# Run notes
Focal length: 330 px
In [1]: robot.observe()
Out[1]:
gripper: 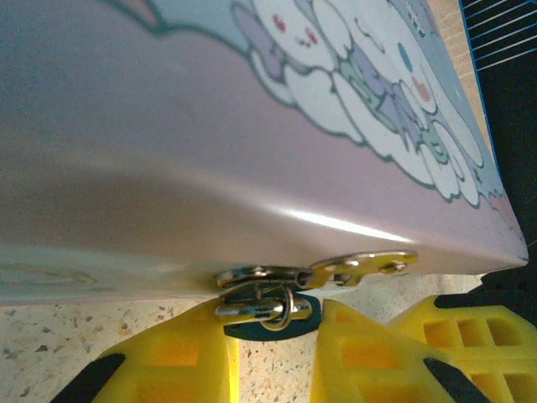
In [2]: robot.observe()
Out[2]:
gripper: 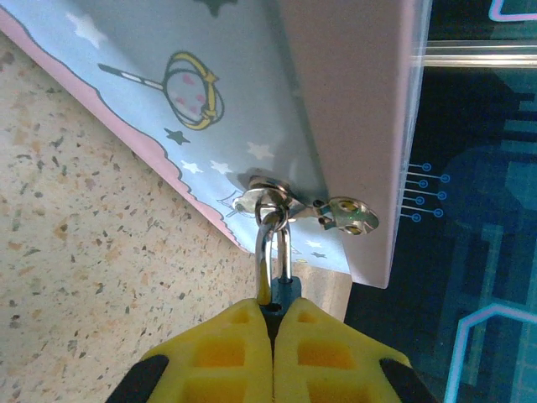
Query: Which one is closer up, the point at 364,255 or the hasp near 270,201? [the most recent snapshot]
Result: Should be the hasp near 270,201.
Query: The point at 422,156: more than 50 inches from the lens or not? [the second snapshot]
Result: nope
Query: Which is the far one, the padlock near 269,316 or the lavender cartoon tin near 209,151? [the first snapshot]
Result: The padlock is the more distant one.
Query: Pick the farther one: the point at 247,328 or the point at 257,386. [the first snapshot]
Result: The point at 257,386 sits farther back.
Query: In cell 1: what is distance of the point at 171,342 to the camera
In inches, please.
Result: Close to 2.8 inches.
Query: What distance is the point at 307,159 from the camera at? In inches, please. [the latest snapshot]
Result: It's about 2.7 inches away.
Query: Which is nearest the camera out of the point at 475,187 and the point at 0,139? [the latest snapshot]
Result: The point at 0,139 is closer to the camera.
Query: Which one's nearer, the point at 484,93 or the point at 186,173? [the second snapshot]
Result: The point at 186,173 is closer to the camera.
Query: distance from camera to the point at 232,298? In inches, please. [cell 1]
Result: That's 2.7 inches.
